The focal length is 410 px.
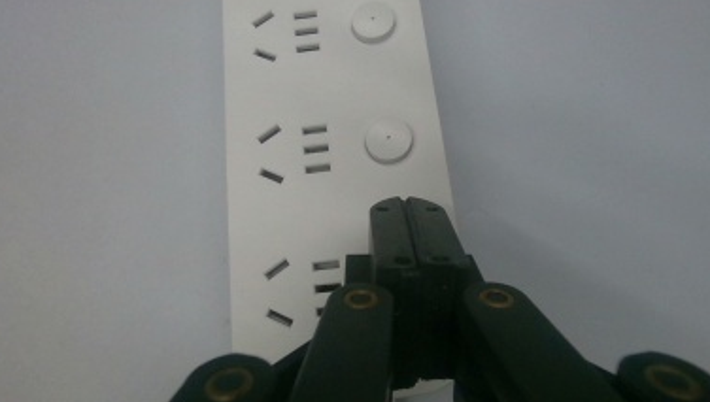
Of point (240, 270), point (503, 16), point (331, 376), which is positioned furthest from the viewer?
point (503, 16)

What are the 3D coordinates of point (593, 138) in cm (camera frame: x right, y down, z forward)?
(9.0, -2.4, 15.3)

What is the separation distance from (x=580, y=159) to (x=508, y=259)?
4.7 centimetres

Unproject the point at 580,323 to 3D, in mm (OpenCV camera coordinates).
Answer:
(77, 42, 138)

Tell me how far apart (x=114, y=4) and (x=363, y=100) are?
0.131 metres

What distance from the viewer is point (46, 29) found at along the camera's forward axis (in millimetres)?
179

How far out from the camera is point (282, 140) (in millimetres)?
127

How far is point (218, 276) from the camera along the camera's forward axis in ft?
0.490

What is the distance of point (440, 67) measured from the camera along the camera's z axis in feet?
0.537

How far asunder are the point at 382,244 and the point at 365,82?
0.068 metres

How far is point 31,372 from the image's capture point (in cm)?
14.5

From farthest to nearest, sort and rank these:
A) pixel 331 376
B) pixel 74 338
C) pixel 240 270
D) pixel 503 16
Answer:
pixel 503 16, pixel 74 338, pixel 240 270, pixel 331 376

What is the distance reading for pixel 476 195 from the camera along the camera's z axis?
0.151 meters

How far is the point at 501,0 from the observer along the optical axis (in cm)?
17.0

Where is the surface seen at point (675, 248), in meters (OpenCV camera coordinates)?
(0.113, 0.017, 0.142)

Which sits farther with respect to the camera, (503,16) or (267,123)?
(503,16)

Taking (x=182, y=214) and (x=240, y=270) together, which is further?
(x=182, y=214)

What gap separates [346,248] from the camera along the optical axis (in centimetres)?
11.7

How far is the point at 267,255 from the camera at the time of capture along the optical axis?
0.389 feet

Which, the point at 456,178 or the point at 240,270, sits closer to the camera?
the point at 240,270

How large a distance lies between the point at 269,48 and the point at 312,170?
0.045 metres

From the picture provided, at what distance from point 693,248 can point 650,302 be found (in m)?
0.026
